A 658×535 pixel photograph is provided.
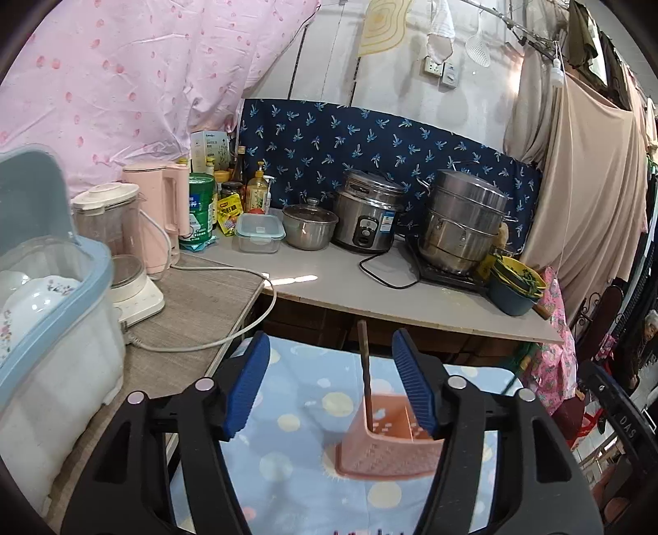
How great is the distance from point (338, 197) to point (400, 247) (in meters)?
0.361

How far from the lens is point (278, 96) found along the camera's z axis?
98.2cm

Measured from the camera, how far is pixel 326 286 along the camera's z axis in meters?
0.660

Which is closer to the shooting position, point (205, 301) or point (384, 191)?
point (205, 301)

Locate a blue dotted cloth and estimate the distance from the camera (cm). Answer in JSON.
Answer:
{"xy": [295, 416], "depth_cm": 35.6}

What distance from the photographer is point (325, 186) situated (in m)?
1.091

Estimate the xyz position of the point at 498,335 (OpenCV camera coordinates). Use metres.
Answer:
(0.502, 0.204, 0.611)

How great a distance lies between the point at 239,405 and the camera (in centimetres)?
7.5

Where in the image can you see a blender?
[119, 255]

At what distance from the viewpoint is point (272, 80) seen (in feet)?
3.097

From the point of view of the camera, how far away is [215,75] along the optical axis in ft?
2.077

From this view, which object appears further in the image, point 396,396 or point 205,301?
point 205,301

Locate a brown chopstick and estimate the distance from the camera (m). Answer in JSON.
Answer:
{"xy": [365, 375], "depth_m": 0.254}

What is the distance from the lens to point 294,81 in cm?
94.8

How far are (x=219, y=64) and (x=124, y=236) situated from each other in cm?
70.2

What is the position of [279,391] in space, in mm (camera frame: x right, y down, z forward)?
(-88, 215, 394)

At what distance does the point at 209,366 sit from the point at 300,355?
0.196m

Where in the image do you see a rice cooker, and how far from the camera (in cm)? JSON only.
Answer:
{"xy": [366, 216], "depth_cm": 81.9}

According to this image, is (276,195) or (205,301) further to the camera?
(276,195)

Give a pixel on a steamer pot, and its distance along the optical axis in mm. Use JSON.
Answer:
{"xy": [465, 222], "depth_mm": 708}

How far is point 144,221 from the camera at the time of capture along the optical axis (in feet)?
1.337

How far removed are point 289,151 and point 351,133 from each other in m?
0.282

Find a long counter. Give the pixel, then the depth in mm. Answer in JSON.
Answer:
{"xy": [370, 288], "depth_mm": 696}
